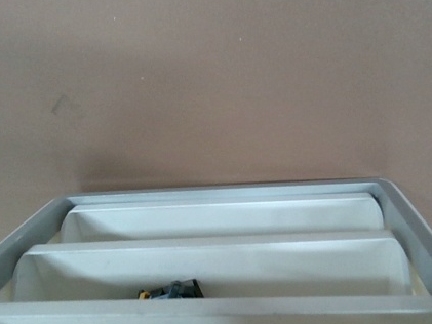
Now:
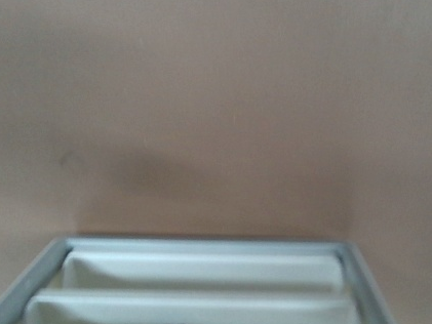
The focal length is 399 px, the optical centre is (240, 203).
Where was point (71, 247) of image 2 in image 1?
[72, 205]
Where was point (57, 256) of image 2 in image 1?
[57, 214]
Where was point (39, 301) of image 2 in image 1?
[33, 257]
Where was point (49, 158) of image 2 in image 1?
[41, 105]
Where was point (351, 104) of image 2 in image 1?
[379, 5]
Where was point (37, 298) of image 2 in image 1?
[31, 254]
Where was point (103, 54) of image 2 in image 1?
out of view
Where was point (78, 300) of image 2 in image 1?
[75, 254]
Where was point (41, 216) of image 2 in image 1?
[40, 174]
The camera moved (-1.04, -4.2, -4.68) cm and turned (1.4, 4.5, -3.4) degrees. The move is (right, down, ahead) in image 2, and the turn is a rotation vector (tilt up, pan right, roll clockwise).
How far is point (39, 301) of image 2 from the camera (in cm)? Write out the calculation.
In image 1: (33, 257)
Lens distortion: small
Corrected for the turn = (33, 257) rotated by (-1.4, -4.5, 3.4) degrees = (-13, 256)
Shift in x = -13 - 39 = -52 px
Pixels from centre = -13 - 240 = -253 px
Depth = (focal length * move right - pixels from centre * move ahead) / shift = (399 * (-1.04) - (-253) * (-4.68)) / (-52) = (-414.96 - 1184.04) / (-52) = -1599 / (-52) = 30.8 cm
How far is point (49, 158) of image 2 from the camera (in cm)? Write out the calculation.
In image 1: (41, 105)
Lens distortion: small
Corrected for the turn = (41, 105) rotated by (-1.4, -4.5, 3.4) degrees = (8, 98)
Shift in y = 98 - 158 = -60 px
Pixels from centre = 98 - 203 = -105 px
Depth = (focal length * move down - pixels from centre * move ahead) / shift = (399 * (-4.2) - (-105) * (-4.68)) / (-60) = (-1675.8 - 491.4) / (-60) = -2167.2 / (-60) = 36.1 cm
